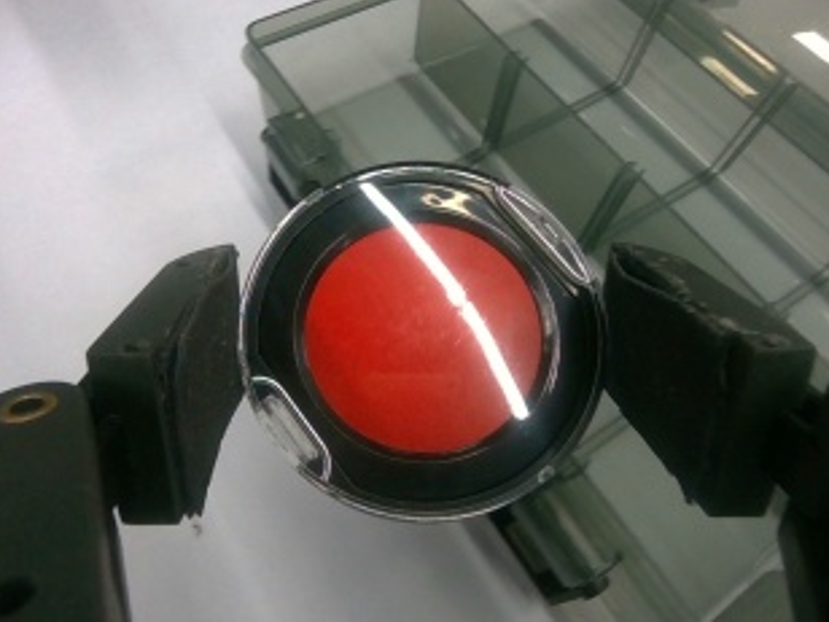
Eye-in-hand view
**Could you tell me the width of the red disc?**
Approximately 0.035 m.

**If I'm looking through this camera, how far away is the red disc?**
Approximately 0.088 m.

